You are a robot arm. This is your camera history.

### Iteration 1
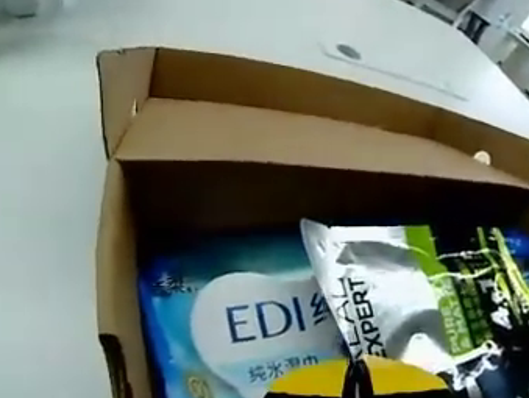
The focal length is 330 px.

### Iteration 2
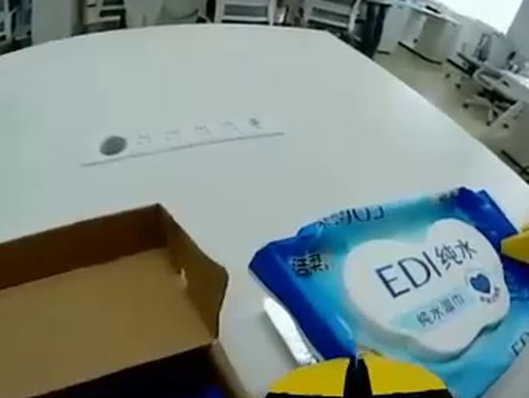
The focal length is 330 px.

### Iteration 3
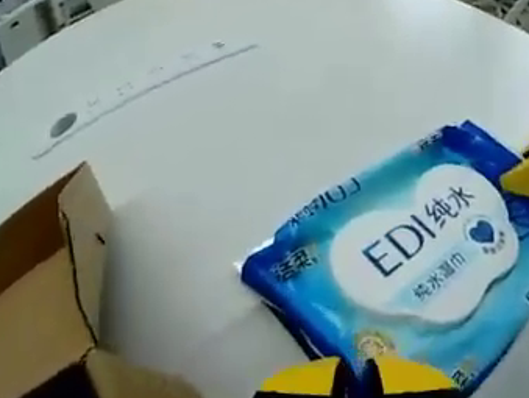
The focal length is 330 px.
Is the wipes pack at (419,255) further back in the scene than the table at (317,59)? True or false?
false
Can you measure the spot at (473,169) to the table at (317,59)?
~218 mm
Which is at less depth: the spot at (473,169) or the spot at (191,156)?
the spot at (473,169)
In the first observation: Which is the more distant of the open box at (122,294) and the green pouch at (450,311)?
the green pouch
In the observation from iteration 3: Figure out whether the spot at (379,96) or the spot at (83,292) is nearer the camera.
the spot at (83,292)
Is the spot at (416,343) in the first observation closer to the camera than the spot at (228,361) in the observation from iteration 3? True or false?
true
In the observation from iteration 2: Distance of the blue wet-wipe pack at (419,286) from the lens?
~139 mm
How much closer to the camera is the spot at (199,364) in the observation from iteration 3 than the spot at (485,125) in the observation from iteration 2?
2467 mm
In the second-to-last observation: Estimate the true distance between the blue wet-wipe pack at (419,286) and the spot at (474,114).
~3454 mm
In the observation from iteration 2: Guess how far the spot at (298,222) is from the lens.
~354 mm
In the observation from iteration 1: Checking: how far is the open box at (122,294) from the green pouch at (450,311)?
~141 mm
